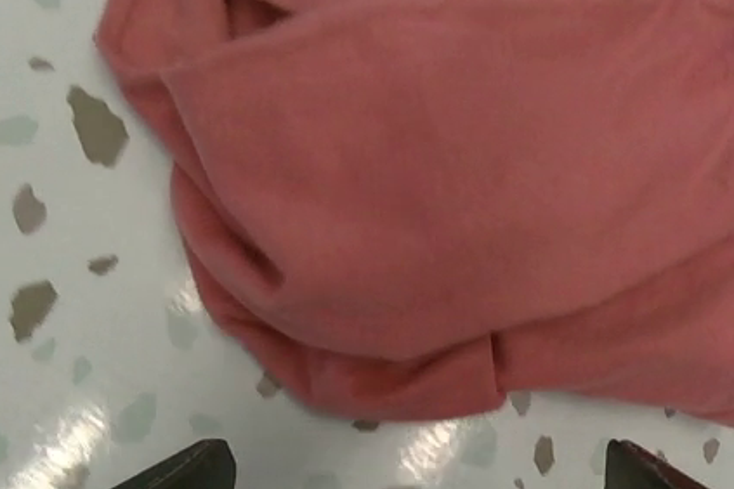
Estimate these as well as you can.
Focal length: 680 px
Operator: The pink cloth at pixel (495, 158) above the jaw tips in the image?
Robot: Yes.
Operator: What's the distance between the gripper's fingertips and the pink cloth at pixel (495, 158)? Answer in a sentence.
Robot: From the end effector fingertips to the pink cloth it is 9.2cm.
